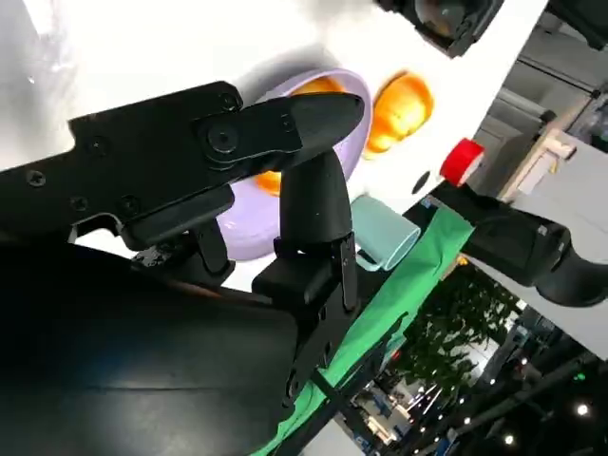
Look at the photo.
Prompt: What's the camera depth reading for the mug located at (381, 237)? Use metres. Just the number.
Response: 0.52

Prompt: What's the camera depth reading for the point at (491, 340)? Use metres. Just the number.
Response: 4.22

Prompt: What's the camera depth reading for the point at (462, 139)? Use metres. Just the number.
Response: 0.77

